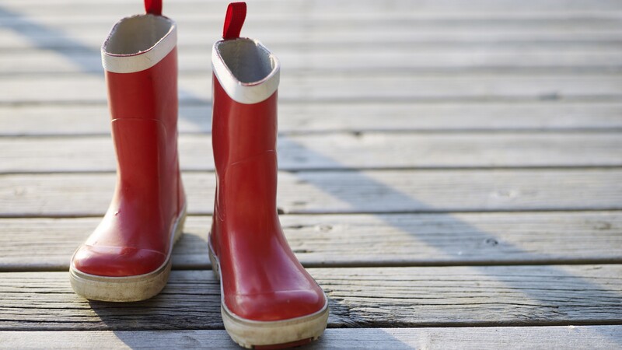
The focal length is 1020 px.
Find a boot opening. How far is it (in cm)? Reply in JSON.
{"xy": [137, 34], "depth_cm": 94.4}
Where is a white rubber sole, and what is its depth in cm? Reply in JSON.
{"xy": [127, 283], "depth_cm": 87.4}
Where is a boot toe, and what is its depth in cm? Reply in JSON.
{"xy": [277, 304], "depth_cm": 83.0}
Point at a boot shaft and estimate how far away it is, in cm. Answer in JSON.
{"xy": [144, 107], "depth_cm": 90.2}
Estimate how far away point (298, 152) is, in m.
1.218
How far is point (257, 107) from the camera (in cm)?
83.7
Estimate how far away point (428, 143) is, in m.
1.240
